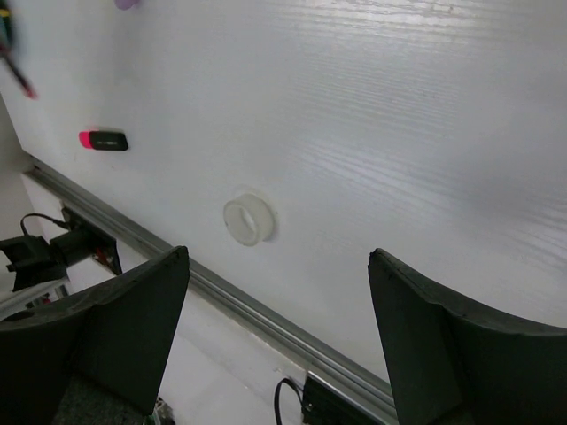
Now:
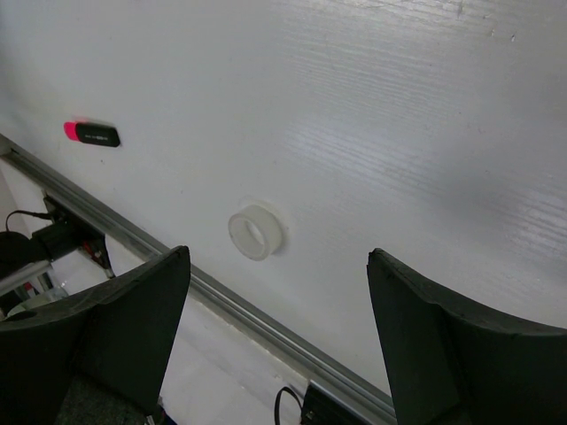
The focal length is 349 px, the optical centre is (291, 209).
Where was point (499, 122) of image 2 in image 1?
[453, 89]
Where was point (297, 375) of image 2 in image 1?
[295, 367]
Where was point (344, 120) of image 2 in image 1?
[320, 103]
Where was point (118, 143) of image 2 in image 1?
[126, 147]
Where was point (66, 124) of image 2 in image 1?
[80, 133]
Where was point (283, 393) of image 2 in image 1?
[283, 385]
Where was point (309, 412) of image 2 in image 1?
[308, 404]
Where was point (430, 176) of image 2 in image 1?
[398, 148]
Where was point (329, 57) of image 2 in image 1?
[303, 45]
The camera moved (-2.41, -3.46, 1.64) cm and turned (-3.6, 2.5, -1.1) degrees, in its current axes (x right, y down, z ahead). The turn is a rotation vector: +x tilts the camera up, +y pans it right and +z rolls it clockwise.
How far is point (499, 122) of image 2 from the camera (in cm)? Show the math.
Match in image 1: (453, 89)
Lens distortion: small
Without the rotation = (453, 89) rotated by (3.6, -2.5, 1.1) degrees = (441, 70)
Shift in x = 441 - 499 = -58 px
Pixels from centre = 441 - 291 = 150 px
Depth = (focal length * move right - pixels from centre * move ahead) / shift = (349 * (-2.41) - 150 * 1.64) / (-58) = (-841.09 - 246) / (-58) = -1087.09 / (-58) = 18.7 cm
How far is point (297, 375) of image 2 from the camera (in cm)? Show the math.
Match in image 1: (295, 367)
Lens distortion: small
Without the rotation = (295, 367) rotated by (3.6, -2.5, 1.1) degrees = (277, 341)
Shift in y = 341 - 375 = -34 px
Pixels from centre = 341 - 209 = 132 px
Depth = (focal length * move down - pixels from centre * move ahead) / shift = (349 * (-3.46) - 132 * 1.64) / (-34) = (-1207.54 - 216.48) / (-34) = -1424.02 / (-34) = 41.9 cm
